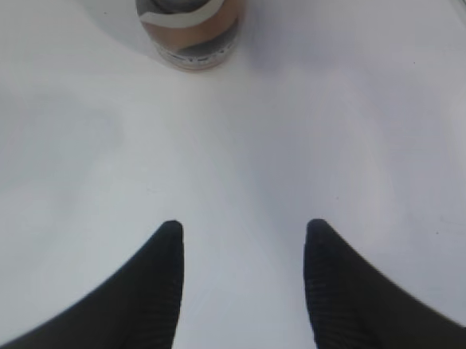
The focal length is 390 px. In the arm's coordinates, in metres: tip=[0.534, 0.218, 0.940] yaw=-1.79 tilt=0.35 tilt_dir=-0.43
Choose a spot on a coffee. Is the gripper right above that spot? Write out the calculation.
Coffee: at (190, 14)
Spot straight below the gripper: (224, 181)
Offset right in the image ≈ -0.019 m
Offset up in the image ≈ 0.088 m
Image right, in the arm's axes = (cos(yaw), sin(yaw)) = (cos(-1.79), sin(-1.79)) = (-0.217, -0.976)
Image up, in the arm's axes = (-sin(yaw), cos(yaw)) = (0.976, -0.217)
Move = offset right × image right + offset up × image up = -0.019 × (-0.217, -0.976) + 0.088 × (0.976, -0.217) = (0.090, -0.001) m
New position = tip + move = (0.534, 0.218) + (0.090, -0.001) = (0.624, 0.217) m
Length of the move = √(0.090² + (-0.001)²) = 0.090 m
Lined up (within 0.02 m)? 0.090 ≥ 0.02, so no
